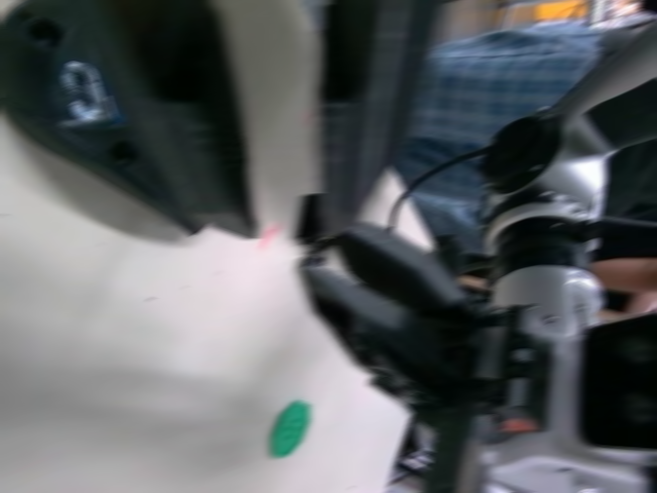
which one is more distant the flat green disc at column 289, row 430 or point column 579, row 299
the flat green disc at column 289, row 430
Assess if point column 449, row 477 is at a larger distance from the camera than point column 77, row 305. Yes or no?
no
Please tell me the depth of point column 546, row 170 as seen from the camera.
about 0.277 m
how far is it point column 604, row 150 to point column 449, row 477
about 0.266 m
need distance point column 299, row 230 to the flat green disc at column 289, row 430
about 0.270 m
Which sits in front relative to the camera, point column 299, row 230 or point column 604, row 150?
point column 299, row 230
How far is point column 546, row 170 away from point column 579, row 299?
about 0.095 m
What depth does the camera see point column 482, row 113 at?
about 0.750 m
